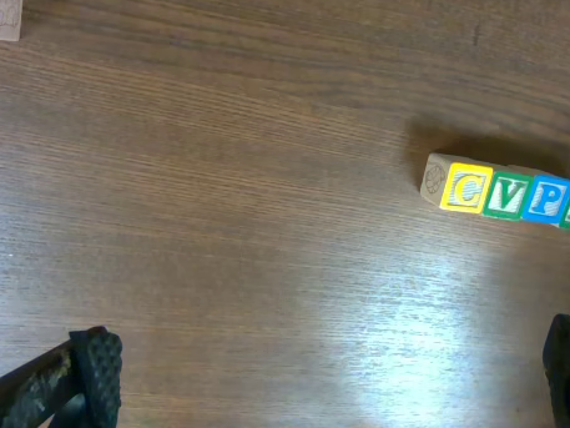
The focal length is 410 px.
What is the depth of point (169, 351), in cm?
27.8
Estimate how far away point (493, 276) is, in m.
0.313
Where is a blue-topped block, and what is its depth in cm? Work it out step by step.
Position in the image: (550, 190)
Edges: (539, 222), (555, 177)
Size in pixels = sqrt((555 - 539)^2 + (222 - 177)^2) = 48 px
Physical size: about 3.1 cm
Distance = focal length * physical size / size in pixels = 410 * 3.1 / 48 = 26.5 cm
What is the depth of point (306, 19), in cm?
22.8
